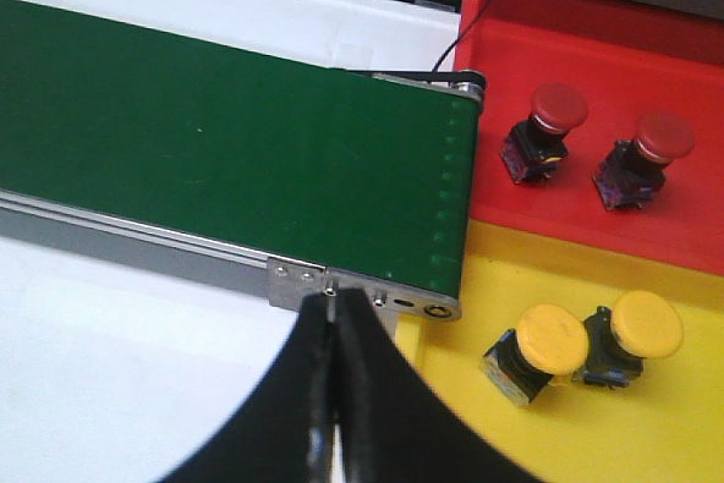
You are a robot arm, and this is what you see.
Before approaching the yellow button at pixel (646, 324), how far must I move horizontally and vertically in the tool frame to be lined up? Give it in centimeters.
right 16.7 centimeters, down 11.9 centimeters
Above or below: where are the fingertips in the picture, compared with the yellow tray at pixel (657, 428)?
above
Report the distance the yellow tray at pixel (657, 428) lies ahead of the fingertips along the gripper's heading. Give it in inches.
7.7 inches
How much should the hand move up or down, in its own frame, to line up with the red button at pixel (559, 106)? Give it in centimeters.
down 2.9 centimeters
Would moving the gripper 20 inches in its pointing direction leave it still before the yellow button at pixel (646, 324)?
no
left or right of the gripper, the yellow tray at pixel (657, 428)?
right
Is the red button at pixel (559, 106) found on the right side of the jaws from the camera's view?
yes
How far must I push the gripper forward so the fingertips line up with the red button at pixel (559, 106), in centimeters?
30.1 centimeters
